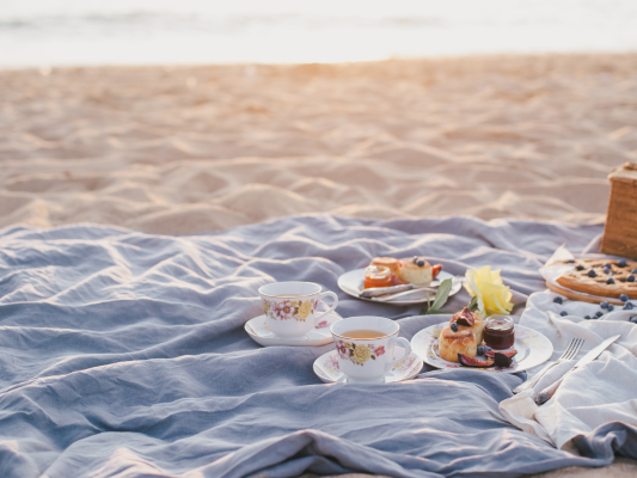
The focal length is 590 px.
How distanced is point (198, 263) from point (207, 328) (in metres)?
0.75

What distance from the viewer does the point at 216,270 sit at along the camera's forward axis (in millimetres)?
3002

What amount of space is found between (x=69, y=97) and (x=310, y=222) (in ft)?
19.9

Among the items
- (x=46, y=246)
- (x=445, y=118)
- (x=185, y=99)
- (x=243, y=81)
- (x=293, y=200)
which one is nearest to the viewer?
(x=46, y=246)

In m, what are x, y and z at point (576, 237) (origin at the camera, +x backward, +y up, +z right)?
(-3.47, 0.01, 1.52)

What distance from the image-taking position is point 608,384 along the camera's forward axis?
1808mm

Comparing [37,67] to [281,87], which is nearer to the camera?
[281,87]

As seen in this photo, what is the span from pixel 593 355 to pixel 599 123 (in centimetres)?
549

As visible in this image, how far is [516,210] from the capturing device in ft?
13.5

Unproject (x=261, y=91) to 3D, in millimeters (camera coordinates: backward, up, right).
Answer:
(-9120, 2275, -884)

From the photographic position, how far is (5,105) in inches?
299

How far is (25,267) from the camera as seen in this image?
288 centimetres

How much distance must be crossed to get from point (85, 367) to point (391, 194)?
118 inches

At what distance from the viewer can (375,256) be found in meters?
3.16

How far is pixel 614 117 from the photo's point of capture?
6.83 m

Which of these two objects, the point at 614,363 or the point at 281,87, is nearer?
the point at 614,363

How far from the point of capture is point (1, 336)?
220 cm

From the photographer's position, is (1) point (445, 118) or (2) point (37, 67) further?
(2) point (37, 67)

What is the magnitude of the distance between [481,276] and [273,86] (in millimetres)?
7904

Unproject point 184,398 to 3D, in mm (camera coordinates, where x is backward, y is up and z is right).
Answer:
(-1857, -500, -420)

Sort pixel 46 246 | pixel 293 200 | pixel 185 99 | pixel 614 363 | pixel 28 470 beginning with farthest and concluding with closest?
pixel 185 99 → pixel 293 200 → pixel 46 246 → pixel 614 363 → pixel 28 470

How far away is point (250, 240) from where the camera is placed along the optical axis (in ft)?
11.3

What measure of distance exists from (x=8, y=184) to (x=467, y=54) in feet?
43.6
